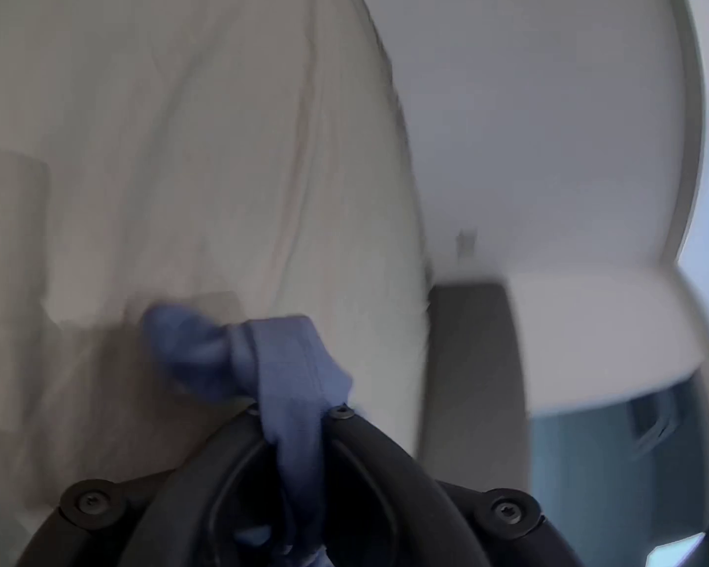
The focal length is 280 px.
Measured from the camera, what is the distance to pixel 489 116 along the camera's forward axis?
1.072 meters

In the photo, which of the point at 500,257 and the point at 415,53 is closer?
the point at 415,53

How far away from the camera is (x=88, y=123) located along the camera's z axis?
0.174 ft

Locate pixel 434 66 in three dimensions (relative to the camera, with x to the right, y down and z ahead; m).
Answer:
(0.398, -0.942, 0.972)

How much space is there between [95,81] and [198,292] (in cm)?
9.9

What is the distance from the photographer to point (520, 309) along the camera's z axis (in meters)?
1.496

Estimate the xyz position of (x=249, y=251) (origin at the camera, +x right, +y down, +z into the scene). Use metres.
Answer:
(-0.057, -0.018, 0.146)

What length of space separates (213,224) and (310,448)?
105 mm

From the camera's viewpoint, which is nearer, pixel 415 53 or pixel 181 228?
pixel 181 228

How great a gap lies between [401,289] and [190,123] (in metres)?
0.633

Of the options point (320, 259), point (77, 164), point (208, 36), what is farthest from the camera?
point (320, 259)

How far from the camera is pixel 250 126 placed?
0.467 ft

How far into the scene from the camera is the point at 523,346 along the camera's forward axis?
131.1 cm

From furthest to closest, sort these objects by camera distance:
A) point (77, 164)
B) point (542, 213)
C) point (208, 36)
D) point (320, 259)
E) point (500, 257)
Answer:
point (500, 257) → point (542, 213) → point (320, 259) → point (208, 36) → point (77, 164)

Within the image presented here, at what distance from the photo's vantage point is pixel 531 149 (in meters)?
1.118

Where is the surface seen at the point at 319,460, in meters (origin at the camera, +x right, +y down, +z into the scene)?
(-0.009, 0.058, 0.079)

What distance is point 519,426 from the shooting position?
975mm

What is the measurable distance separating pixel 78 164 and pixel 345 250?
26.4cm

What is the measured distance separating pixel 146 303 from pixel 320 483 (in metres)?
0.088

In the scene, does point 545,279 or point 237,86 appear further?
point 545,279

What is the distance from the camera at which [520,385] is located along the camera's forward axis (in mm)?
1113

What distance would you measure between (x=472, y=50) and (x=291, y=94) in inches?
48.97

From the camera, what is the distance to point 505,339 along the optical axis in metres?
1.325
